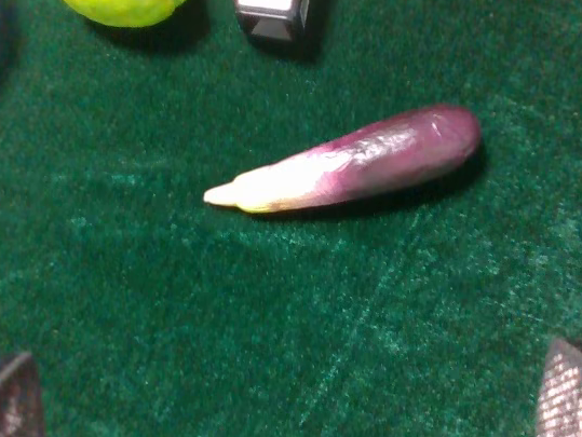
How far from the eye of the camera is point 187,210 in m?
0.431

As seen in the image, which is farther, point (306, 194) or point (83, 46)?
point (83, 46)

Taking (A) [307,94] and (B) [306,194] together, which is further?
(A) [307,94]

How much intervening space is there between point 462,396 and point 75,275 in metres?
0.261

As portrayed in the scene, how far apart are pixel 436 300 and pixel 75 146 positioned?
10.12 inches

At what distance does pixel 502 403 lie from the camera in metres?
0.422

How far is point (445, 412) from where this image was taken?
0.421m

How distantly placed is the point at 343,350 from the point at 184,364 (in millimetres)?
104

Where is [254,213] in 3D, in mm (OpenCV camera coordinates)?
(-24, -4, 431)

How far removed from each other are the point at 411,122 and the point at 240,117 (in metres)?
0.114

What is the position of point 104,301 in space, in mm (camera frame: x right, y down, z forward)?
(-122, 54, 426)

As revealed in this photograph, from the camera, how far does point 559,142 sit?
0.437 metres

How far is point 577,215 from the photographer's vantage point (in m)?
0.433

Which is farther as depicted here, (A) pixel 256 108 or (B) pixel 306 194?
(A) pixel 256 108

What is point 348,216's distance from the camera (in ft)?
1.416

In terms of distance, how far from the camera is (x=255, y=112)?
0.437 metres

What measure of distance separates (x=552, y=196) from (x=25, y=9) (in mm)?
367

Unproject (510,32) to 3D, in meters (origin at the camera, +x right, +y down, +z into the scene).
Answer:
(0.144, -0.122, 0.443)

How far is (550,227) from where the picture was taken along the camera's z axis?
0.432 m

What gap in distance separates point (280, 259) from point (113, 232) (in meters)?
0.111

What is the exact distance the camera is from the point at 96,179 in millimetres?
432
